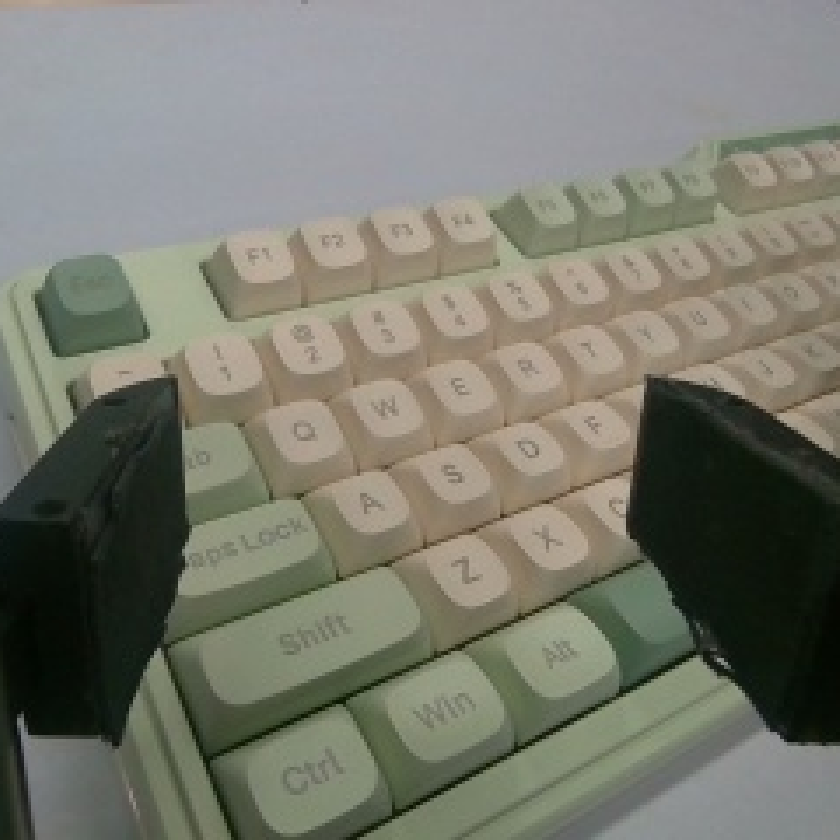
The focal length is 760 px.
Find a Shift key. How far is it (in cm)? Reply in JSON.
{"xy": [264, 670], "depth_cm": 11.6}
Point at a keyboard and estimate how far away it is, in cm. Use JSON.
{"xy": [428, 673], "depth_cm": 12.1}
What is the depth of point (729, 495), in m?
0.081
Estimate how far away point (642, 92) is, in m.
0.361
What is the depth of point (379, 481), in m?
0.144
